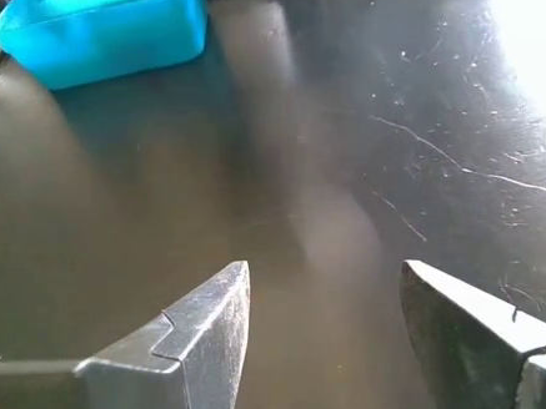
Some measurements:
Q1. How far away from the viewer does pixel [415, 41] sit?
[1] 34.5 cm
[2] 51.6 cm
A1. 1

Q2. Range to pixel [530, 79]?
[1] 40.9 cm
[2] 19.8 cm
[3] 28.4 cm
A2. 3

Q3. For this photo, is pixel [305, 34] or pixel [89, 263] closer to the camera?
[1] pixel [89, 263]
[2] pixel [305, 34]
A3. 1

Q4. Would pixel [342, 105] be farther from the viewpoint than pixel [461, 144]?
[1] Yes
[2] No
A4. 1

